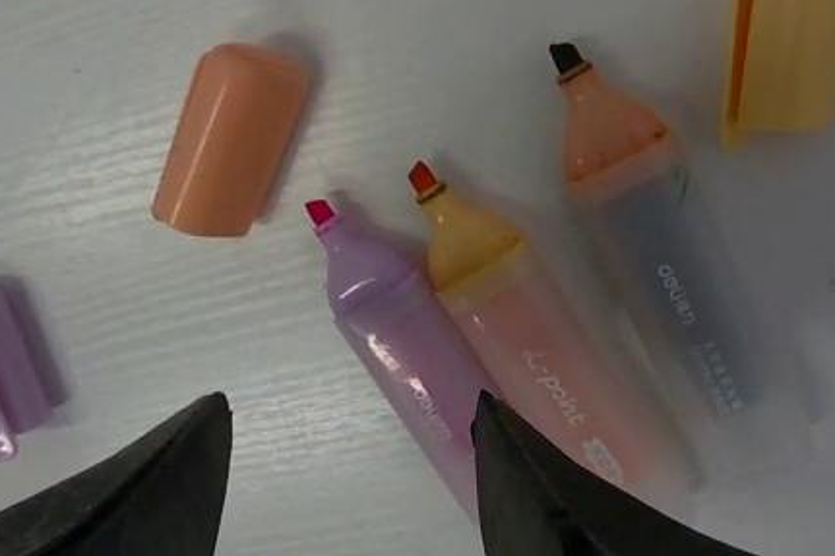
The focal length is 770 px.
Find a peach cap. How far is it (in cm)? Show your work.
Position in the image: (235, 136)
Endpoints: (203, 237), (265, 47)
Size in the image = √((265 - 203)² + (237 - 47)²) = 200 px
Physical size ≈ 4.1 cm
Distance = focal length × physical size / size in the image = 770 × 4.1 / 200 = 15.8 cm
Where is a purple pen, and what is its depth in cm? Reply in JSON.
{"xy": [400, 326], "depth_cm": 16.9}
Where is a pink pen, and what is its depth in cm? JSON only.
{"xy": [545, 367], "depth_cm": 16.5}
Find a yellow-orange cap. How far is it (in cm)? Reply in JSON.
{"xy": [797, 4], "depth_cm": 12.8}
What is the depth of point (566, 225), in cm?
16.6
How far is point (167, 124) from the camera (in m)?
0.18
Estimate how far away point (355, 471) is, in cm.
19.9
